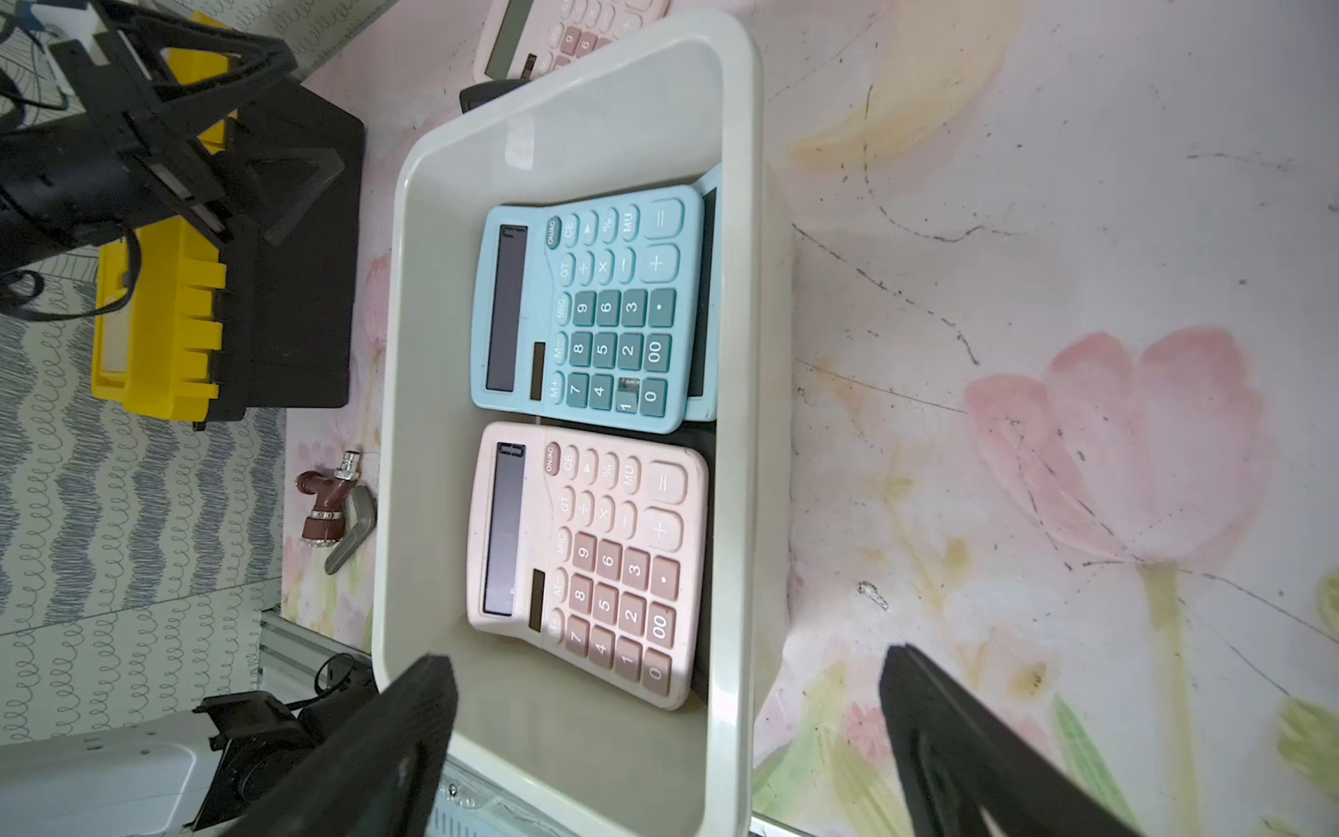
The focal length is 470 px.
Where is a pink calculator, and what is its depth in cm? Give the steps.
Pixel: (588, 507)
Edges: (570, 662), (603, 435)
Span in the image = sqrt((603 - 570)^2 + (662 - 435)^2) = 229 px
Real span: about 11.8 cm
Depth = focal length * real span / span in the image = 470 * 11.8 / 229 = 24.2 cm
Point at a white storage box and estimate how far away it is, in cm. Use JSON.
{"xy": [653, 109], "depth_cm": 20.9}
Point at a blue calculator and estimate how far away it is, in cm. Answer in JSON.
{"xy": [583, 326], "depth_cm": 26.6}
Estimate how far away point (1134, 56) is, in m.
0.218
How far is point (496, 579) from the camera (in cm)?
27.9
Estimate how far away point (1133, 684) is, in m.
0.208
